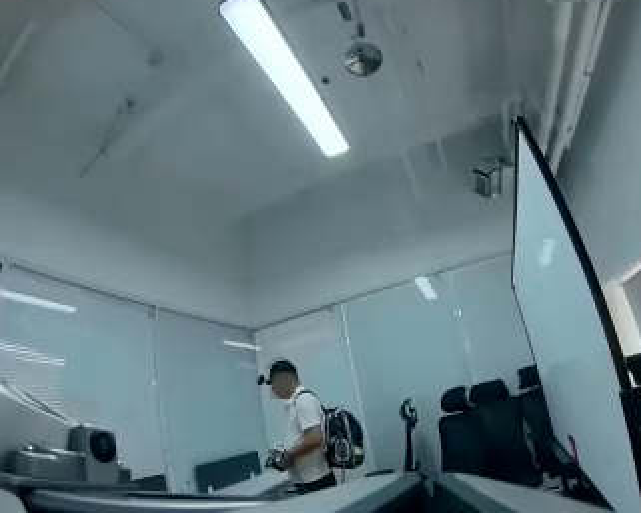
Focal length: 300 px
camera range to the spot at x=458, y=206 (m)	2.803
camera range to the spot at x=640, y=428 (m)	0.212
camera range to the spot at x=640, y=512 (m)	0.177
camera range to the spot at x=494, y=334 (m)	2.225
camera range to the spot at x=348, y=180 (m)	3.464
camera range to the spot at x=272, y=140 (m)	2.867
